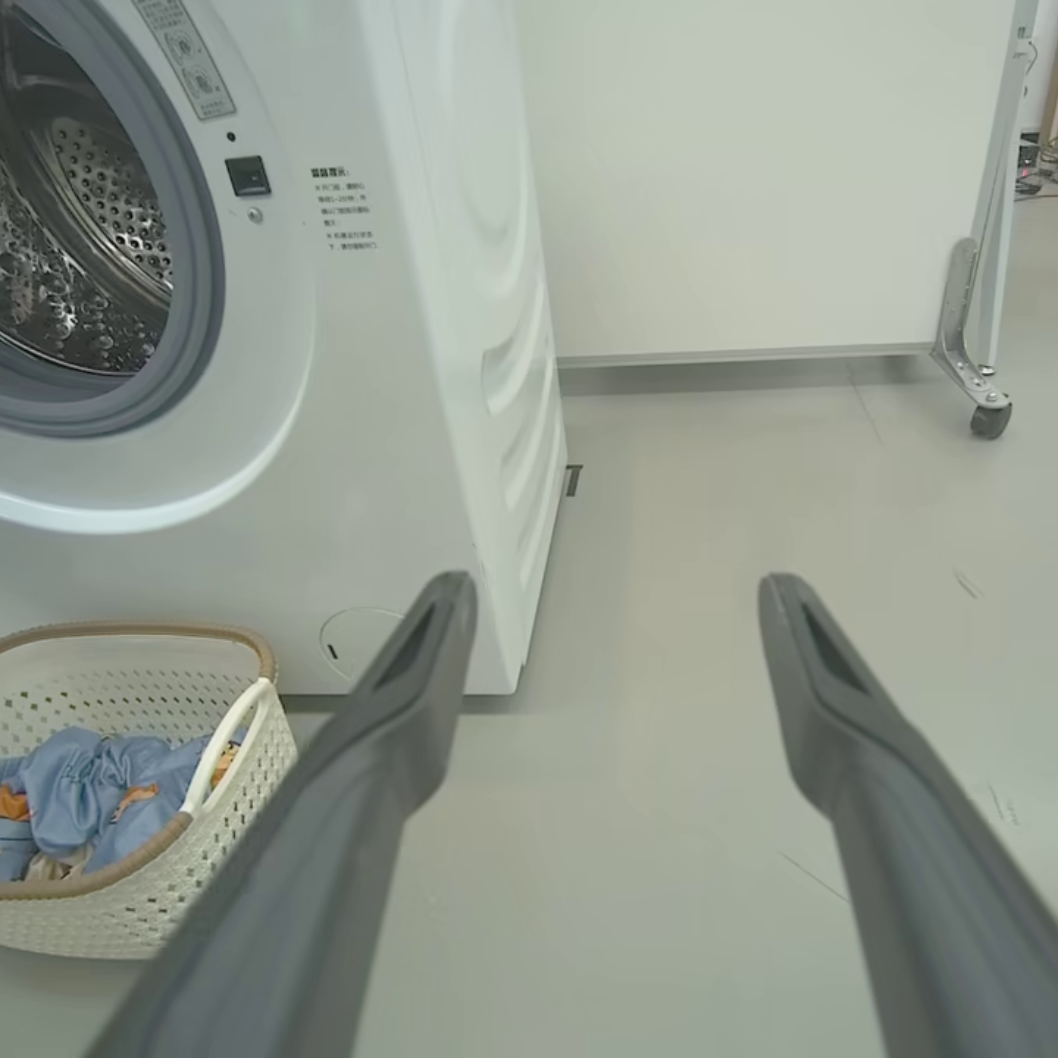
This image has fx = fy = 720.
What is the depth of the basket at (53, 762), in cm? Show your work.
Real size ≈ 25.8 cm
Opposite edges: (46, 952), (58, 627)
Size in pixels = √((58 − 46)² + (952 − 627)²) = 325 px
Depth = focal length × real size ÷ size in pixels = 720 × 25.8 ÷ 325 = 57.2 cm
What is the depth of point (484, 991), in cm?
48.2
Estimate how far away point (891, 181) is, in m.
0.94
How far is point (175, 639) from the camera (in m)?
0.59
